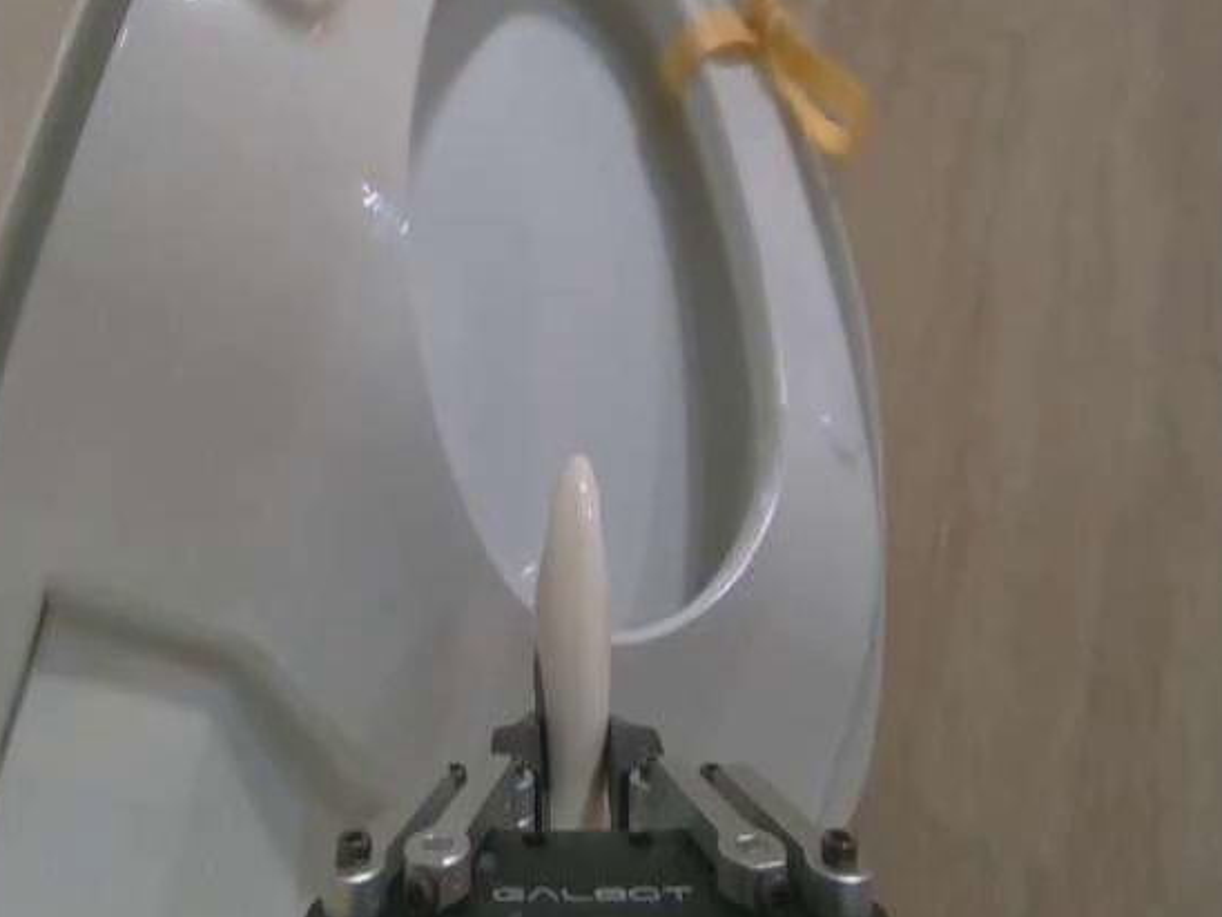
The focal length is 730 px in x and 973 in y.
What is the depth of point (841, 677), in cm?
37.0
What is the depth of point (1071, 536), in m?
0.584
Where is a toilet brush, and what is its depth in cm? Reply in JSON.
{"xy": [576, 623], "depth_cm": 18.8}
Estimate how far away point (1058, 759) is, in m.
0.549
